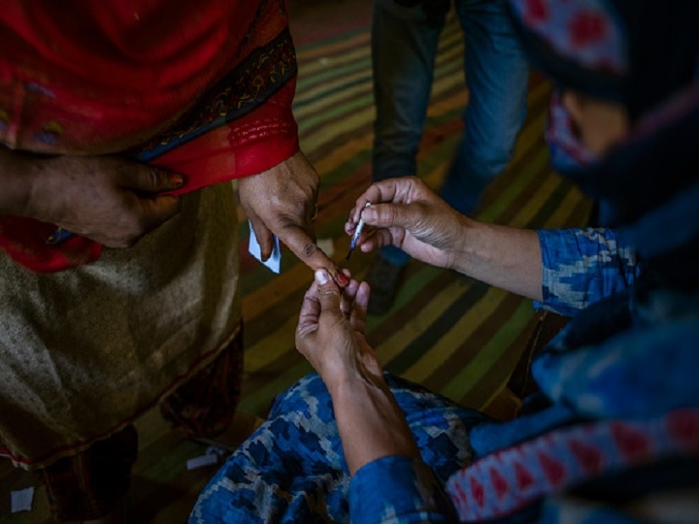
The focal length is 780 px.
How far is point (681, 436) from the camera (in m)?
0.633
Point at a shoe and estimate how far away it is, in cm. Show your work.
Location: (383, 285)
Edges: (377, 314), (388, 262)
Size in pixels = sqrt((388 - 377)^2 + (314 - 262)^2) = 53 px
Real size ≈ 12.6 cm
Depth = focal length * real size / size in pixels = 780 * 12.6 / 53 = 185.4 cm
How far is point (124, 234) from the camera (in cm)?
97.4
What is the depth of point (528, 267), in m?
1.120
